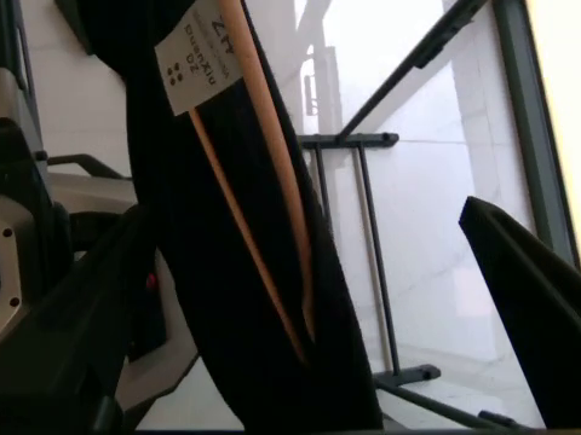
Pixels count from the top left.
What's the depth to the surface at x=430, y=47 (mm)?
About 609 millimetres

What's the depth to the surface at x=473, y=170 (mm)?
About 971 millimetres

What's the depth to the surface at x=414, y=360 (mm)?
About 891 millimetres

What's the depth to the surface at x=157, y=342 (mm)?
About 704 millimetres

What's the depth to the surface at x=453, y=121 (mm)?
About 989 millimetres

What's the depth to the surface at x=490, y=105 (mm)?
About 1005 millimetres

